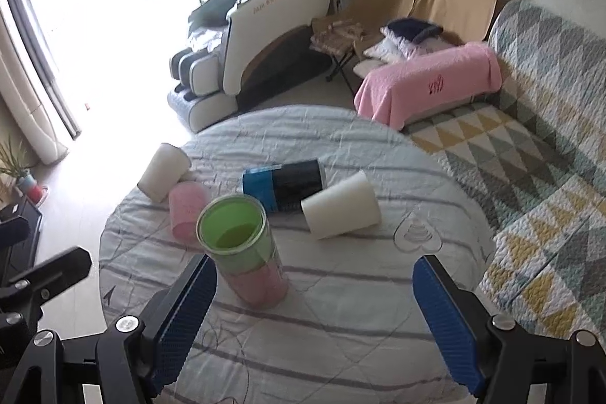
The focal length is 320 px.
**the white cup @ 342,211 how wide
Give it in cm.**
6.2 cm

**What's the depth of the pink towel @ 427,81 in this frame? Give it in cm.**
101.6 cm

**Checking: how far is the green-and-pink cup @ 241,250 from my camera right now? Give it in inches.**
10.5 in

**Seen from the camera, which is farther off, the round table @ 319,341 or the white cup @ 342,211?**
the white cup

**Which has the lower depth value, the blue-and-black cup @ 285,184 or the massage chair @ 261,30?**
the blue-and-black cup

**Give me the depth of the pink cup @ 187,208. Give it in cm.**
40.9 cm

